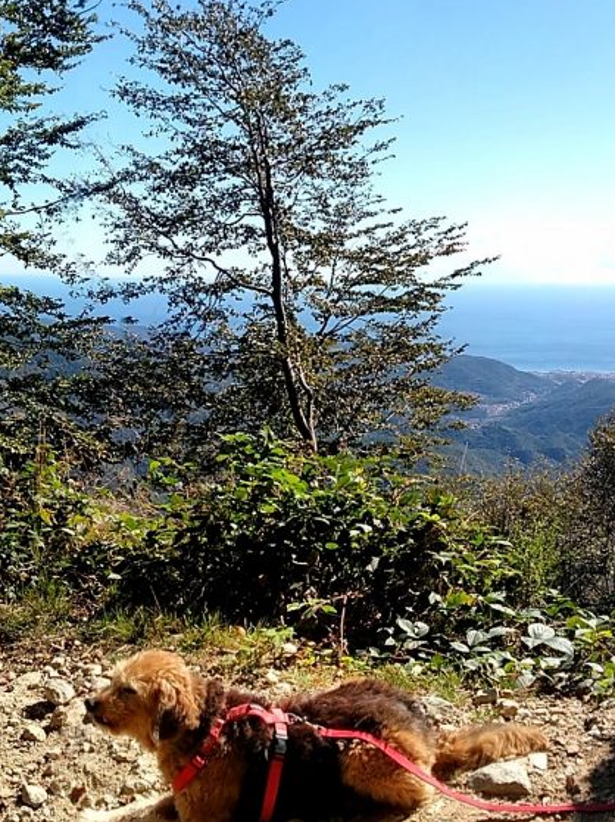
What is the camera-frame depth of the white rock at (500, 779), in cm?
306.2
